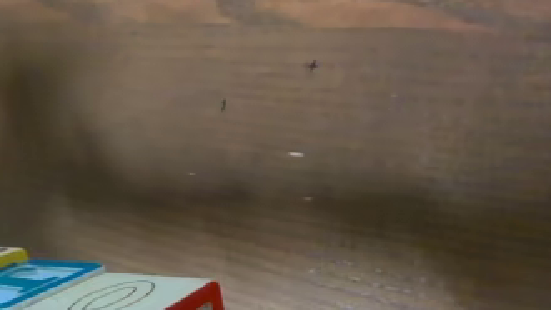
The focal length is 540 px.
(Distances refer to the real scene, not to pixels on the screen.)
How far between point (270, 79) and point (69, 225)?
0.11m

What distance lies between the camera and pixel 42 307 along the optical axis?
98 millimetres

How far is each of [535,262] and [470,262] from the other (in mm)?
18

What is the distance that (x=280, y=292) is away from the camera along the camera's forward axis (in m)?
0.20

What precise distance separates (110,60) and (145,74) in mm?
23

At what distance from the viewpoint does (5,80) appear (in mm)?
276

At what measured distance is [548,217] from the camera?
0.588 ft

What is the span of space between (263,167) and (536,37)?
10.3cm

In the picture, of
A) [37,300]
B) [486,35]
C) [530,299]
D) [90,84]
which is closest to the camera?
[37,300]

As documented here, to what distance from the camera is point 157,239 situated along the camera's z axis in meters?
0.22

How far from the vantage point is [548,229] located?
7.02 inches

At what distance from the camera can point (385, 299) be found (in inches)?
7.31

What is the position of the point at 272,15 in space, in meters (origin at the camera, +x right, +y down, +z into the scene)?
(-0.002, -0.058, 0.234)

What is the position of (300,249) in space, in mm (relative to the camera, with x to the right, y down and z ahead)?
(9, 35, 200)

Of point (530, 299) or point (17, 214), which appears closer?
point (530, 299)

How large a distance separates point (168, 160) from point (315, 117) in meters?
0.07

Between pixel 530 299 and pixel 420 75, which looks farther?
pixel 420 75

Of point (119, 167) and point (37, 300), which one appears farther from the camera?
point (119, 167)

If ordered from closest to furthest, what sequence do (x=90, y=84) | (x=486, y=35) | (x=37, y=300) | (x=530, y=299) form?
(x=37, y=300) < (x=530, y=299) < (x=486, y=35) < (x=90, y=84)

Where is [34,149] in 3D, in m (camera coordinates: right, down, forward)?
(-0.120, -0.003, 0.256)

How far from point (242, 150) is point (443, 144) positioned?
74 mm

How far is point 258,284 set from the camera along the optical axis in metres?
0.20

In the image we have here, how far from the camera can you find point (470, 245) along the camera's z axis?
18.3cm
